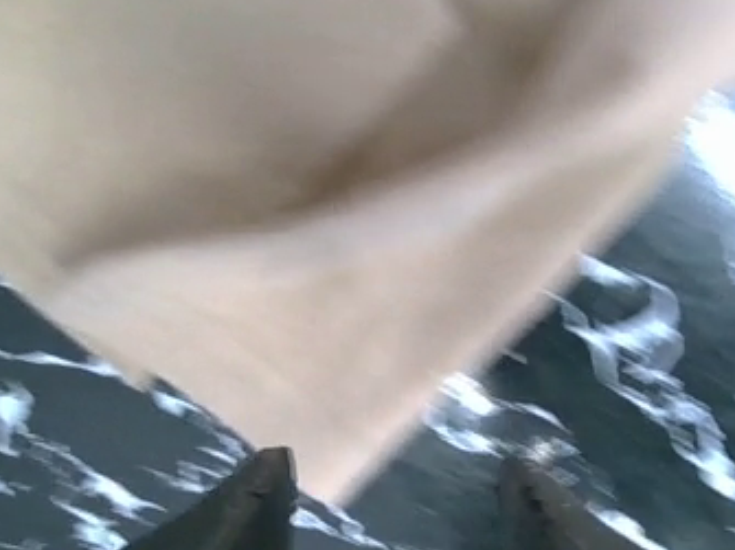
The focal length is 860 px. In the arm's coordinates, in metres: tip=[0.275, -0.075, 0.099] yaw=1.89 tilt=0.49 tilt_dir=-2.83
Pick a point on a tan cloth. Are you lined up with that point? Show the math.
Tan cloth: at (284, 104)
Going straight down, the gripper lands at: (399, 312)
Error right in the image ≈ -0.028 m
Error up in the image ≈ 0.055 m
Image right, in the arm's axes = (cos(yaw), sin(yaw)) = (cos(1.89), sin(1.89)) = (-0.314, 0.949)
Image up, in the arm's axes = (-sin(yaw), cos(yaw)) = (-0.949, -0.314)
Move = error right × image right + error up × image up = -0.028 × (-0.314, 0.949) + 0.055 × (-0.949, -0.314) = (-0.043, -0.044) m
New position = tip + move = (0.275, -0.075) + (-0.043, -0.044) = (0.232, -0.119) m
Length of the move = √((-0.043)² + (-0.044)²) = 0.062 m
Lined up (within 0.02 m)? 0.062 ≥ 0.02, so no
